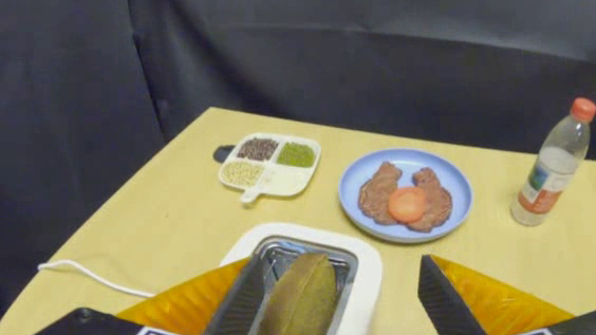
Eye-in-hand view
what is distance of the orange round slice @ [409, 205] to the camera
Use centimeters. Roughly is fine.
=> I'd say 48 cm.
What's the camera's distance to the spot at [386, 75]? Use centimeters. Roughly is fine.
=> 70 cm or so.
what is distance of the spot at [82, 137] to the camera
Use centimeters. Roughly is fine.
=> The depth is 75 cm.
